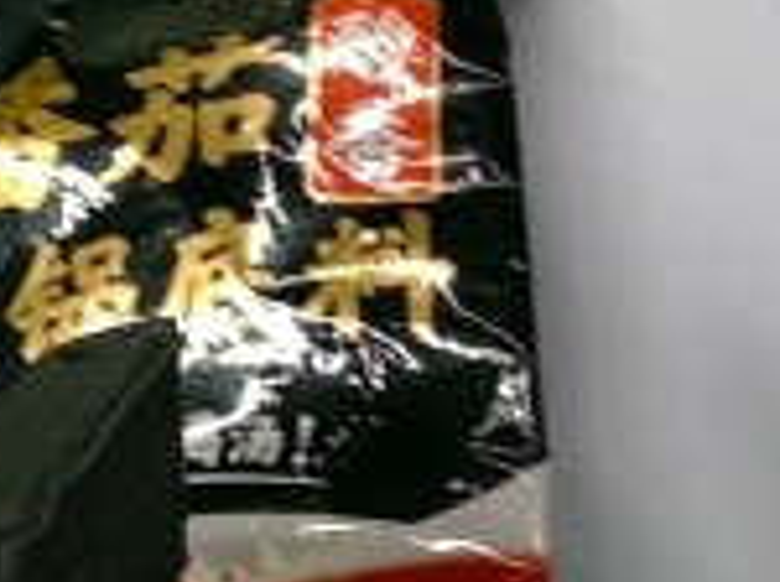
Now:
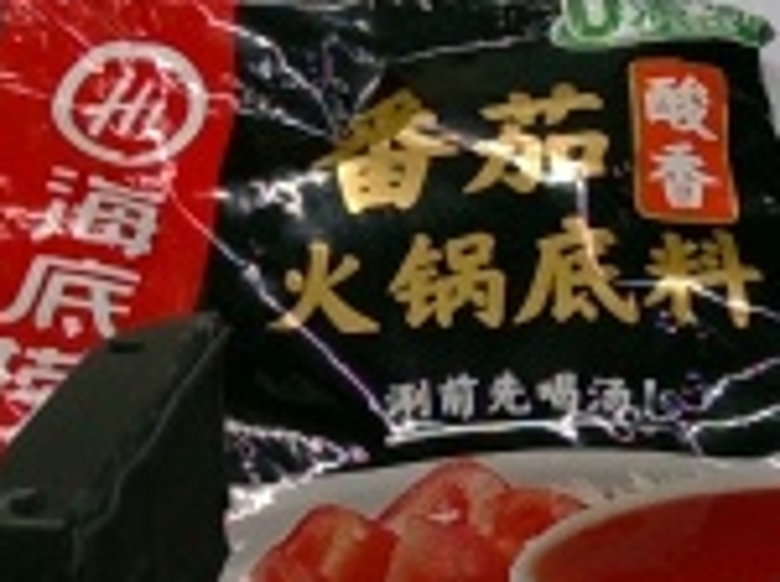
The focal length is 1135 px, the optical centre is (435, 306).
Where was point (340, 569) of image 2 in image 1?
out of view
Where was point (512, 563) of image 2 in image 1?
out of view
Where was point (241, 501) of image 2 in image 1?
out of view
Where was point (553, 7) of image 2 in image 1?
out of view
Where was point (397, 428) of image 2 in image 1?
out of view
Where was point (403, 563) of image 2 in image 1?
out of view
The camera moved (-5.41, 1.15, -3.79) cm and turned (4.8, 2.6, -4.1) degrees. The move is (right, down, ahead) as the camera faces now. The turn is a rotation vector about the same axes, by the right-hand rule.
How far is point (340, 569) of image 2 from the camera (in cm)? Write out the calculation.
Same point in image 1: out of view, so can't triangulate
Depth ≈ 14.5 cm
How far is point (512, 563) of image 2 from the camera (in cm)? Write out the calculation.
Same point in image 1: out of view, so can't triangulate
Depth ≈ 14.4 cm
